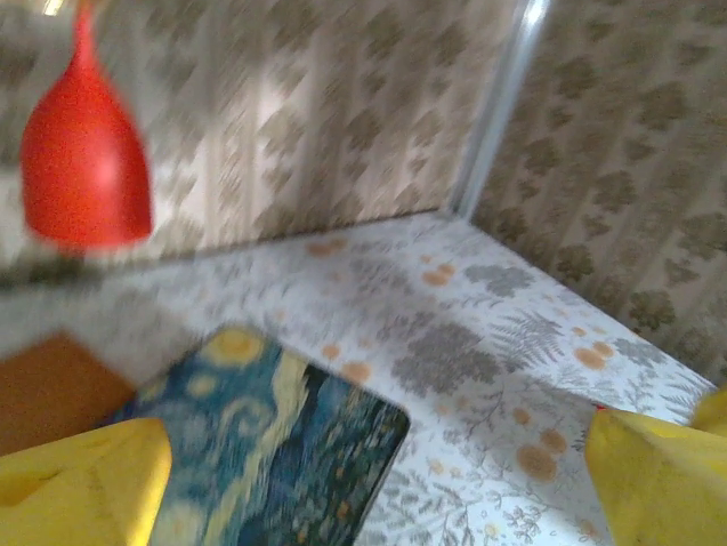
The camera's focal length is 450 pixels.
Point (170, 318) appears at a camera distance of 50 centimeters.
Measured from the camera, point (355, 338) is 53 centimeters away.
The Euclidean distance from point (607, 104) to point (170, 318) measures 70 centimeters.
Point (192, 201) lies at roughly 57 centimeters from the camera.
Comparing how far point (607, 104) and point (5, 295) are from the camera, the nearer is point (5, 295).
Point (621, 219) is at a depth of 70 centimeters.
